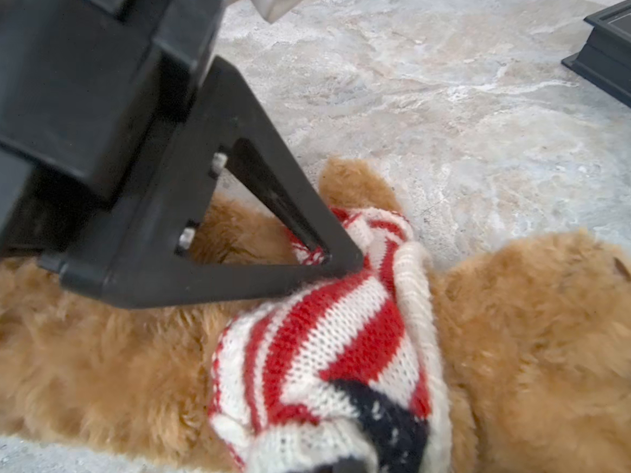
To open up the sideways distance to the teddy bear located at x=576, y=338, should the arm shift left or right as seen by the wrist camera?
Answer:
left
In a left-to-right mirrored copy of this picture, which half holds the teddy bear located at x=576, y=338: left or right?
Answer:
left
